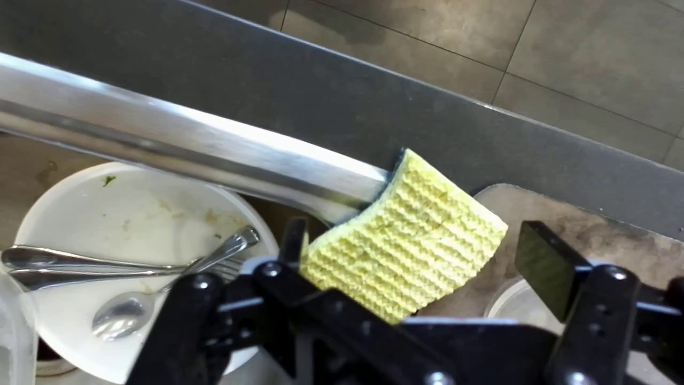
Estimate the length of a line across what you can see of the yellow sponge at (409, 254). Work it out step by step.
Physical span ~ 6.5 cm
Edges: (365, 209), (448, 294)
Span in the image = sqrt((448 - 365)**2 + (294 - 209)**2) = 119 px
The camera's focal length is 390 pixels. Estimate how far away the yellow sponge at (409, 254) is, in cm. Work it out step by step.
Distance from the camera = focal length * physical span / span in the image = 390 * 6.5 / 119 = 21.3 cm
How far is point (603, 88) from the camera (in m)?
1.120
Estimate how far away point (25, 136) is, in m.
0.190
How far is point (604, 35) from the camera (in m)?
1.073
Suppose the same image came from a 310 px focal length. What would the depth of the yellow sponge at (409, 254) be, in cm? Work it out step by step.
Distance from the camera = focal length * physical span / span in the image = 310 * 6.5 / 119 = 16.9 cm
